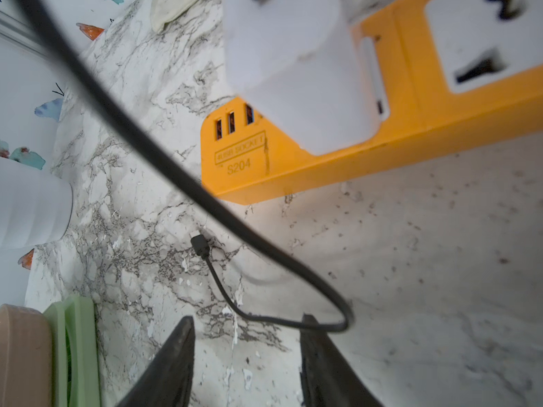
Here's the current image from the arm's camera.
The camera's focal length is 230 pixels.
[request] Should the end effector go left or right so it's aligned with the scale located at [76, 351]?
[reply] left
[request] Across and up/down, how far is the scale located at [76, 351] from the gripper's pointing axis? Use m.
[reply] left 0.160, down 0.135
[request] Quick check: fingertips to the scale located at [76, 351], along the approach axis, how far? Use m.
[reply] 0.075
